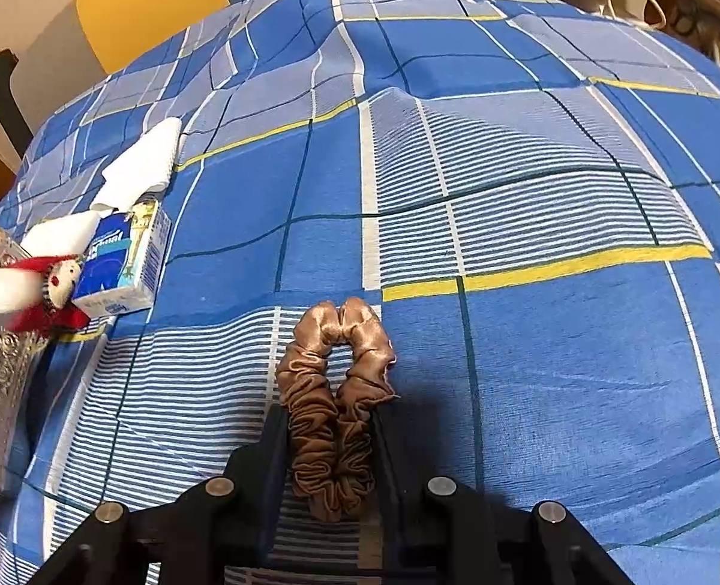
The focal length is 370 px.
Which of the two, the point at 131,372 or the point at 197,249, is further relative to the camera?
the point at 197,249

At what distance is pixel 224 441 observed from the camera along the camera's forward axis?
0.134 meters

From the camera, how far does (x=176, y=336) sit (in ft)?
0.570

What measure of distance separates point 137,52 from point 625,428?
1.070 meters

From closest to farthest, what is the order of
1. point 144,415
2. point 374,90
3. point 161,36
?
point 144,415 < point 374,90 < point 161,36

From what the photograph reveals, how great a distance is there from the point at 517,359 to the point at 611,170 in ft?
0.396

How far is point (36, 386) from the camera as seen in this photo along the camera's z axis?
17.5 centimetres

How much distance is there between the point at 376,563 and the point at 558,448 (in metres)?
0.069

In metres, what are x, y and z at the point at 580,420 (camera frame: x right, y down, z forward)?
(0.075, 0.041, 0.103)

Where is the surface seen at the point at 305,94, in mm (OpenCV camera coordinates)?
(-42, -167, 276)

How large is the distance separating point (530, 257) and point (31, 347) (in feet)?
0.987

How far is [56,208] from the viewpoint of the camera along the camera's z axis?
0.332m

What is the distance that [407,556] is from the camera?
6.3 centimetres

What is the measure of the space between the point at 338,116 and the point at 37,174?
669 millimetres

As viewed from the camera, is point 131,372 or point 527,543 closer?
point 527,543

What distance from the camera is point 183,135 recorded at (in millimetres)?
306

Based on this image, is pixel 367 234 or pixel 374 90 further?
pixel 374 90

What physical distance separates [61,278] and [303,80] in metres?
0.258

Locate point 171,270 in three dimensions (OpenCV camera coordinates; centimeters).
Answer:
(-11.5, -1.5, 20.5)

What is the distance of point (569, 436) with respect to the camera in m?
0.101

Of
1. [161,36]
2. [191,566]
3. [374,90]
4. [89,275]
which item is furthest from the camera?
[161,36]

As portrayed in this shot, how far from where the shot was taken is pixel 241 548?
2.29 inches

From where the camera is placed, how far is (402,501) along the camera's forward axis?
73 mm
